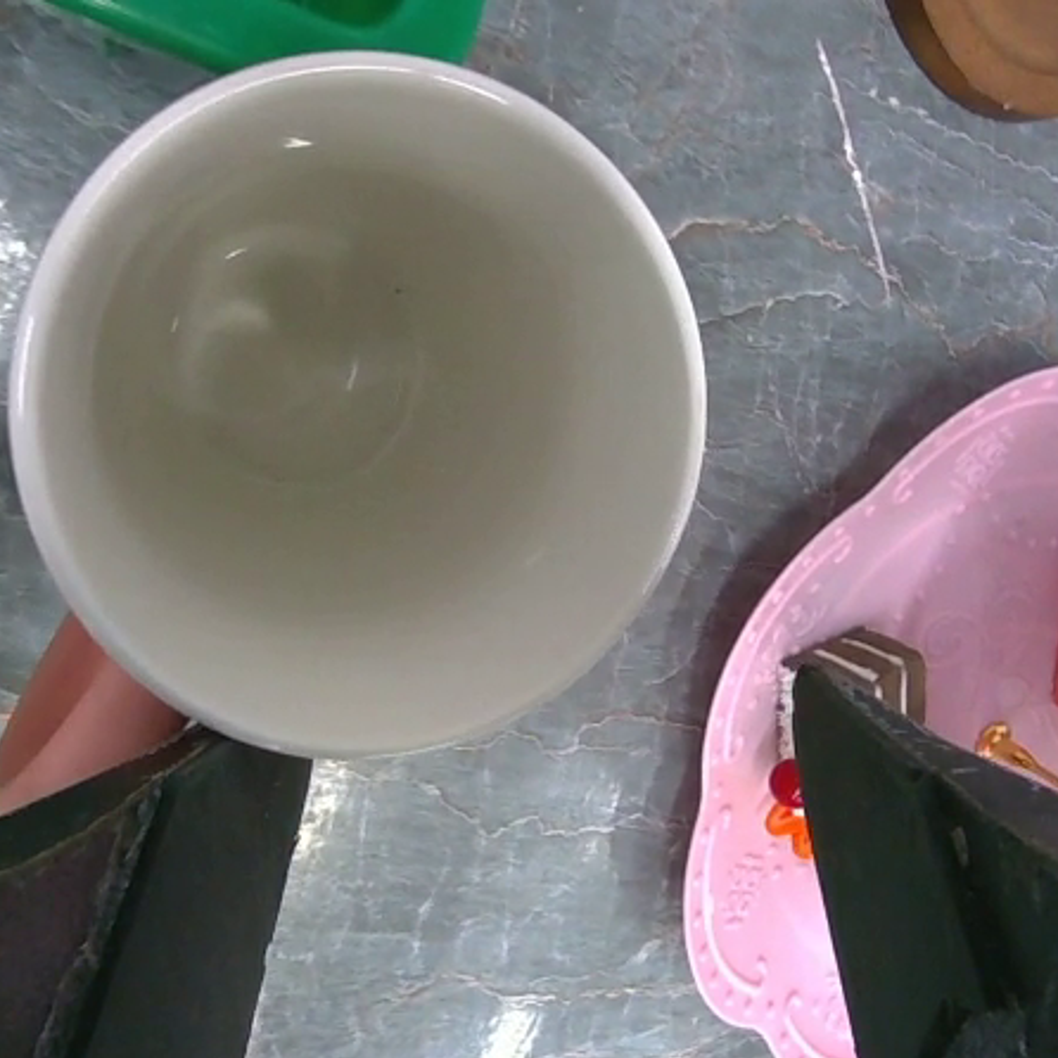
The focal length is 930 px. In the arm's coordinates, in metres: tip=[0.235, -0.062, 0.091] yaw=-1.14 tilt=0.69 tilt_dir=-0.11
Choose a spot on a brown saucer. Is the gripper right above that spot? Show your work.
Brown saucer: at (1004, 58)
Going straight down, the gripper lands at: (415, 562)
Offset right in the picture ≈ 0.154 m
Offset up in the picture ≈ 0.121 m
Picture right, in the arm's axes = (cos(yaw), sin(yaw)) = (cos(-1.14), sin(-1.14)) = (0.418, -0.909)
Picture up, in the arm's axes = (-sin(yaw), cos(yaw)) = (0.909, 0.418)
Move = offset right · picture right + offset up · picture up = 0.154 · (0.418, -0.909) + 0.121 · (0.909, 0.418) = (0.174, -0.089) m
New position = tip + move = (0.235, -0.062) + (0.174, -0.089) = (0.409, -0.151) m
Distance to move = √(0.174² + (-0.089)²) = 0.195 m
Lined up (within 0.02 m)? 0.195 ≥ 0.02, so no
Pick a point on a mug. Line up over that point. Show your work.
Mug: at (361, 380)
Going straight down, the gripper lands at: (415, 562)
Offset right in the picture ≈ -0.016 m
Offset up in the picture ≈ 0.046 m
Picture right, in the arm's axes = (cos(yaw), sin(yaw)) = (cos(-1.14), sin(-1.14)) = (0.418, -0.909)
Picture up, in the arm's axes = (-sin(yaw), cos(yaw)) = (0.909, 0.418)
Move = offset right · picture right + offset up · picture up = -0.016 · (0.418, -0.909) + 0.046 · (0.909, 0.418) = (0.035, 0.034) m
New position = tip + move = (0.235, -0.062) + (0.035, 0.034) = (0.270, -0.028) m
Distance to move = √(0.035² + 0.034²) = 0.049 m
Lined up before moving (within 0.02 m)? 0.049 ≥ 0.02, so no
